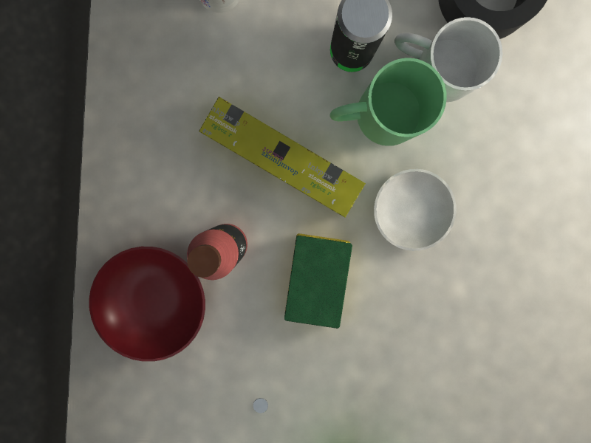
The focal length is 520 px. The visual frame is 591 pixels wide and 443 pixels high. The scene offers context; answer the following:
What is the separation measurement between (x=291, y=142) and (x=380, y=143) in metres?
0.110

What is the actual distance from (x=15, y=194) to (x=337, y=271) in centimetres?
36.5

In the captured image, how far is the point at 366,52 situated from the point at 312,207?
0.647 feet

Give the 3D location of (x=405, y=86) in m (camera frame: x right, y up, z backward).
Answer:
(0.132, 0.163, -0.631)

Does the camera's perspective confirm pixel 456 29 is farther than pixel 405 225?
No

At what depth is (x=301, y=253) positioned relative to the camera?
61.6cm

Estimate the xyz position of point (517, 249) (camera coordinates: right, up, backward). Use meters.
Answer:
(0.275, -0.034, -0.648)

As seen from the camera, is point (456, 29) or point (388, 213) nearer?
point (456, 29)

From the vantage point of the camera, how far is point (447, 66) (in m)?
0.631

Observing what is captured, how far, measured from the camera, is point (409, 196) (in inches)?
25.24

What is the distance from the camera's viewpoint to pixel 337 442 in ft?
2.181

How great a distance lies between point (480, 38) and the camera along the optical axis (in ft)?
1.930

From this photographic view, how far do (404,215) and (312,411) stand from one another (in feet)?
0.896

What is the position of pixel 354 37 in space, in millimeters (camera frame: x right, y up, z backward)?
(57, 177, -504)

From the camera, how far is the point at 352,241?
649 mm

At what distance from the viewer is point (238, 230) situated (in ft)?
2.061

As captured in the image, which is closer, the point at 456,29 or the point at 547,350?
the point at 456,29

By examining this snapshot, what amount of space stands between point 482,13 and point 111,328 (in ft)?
1.856

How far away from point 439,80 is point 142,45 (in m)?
0.355

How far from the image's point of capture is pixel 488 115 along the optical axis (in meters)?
0.638

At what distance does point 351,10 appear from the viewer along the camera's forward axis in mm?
501
